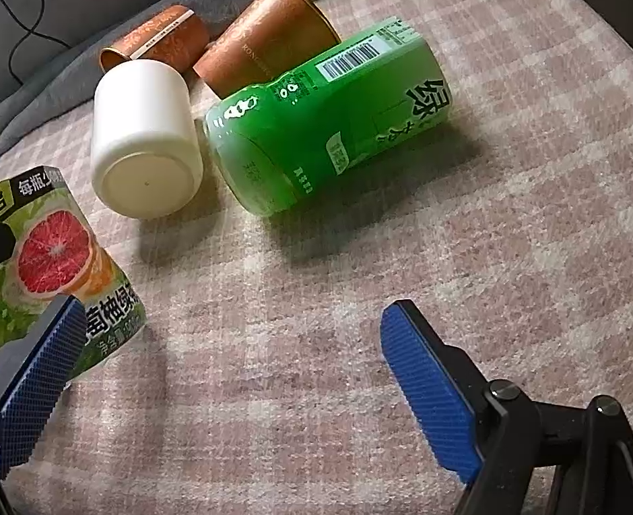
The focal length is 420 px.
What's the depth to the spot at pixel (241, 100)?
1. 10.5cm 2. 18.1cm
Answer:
2
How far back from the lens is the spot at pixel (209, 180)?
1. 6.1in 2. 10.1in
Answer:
2
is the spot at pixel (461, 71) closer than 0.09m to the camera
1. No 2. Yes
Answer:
1
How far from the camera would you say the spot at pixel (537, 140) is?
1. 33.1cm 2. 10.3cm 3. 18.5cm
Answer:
3
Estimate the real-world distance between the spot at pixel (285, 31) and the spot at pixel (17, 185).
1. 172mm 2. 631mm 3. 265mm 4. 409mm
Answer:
1
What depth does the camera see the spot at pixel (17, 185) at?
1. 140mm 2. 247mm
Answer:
1
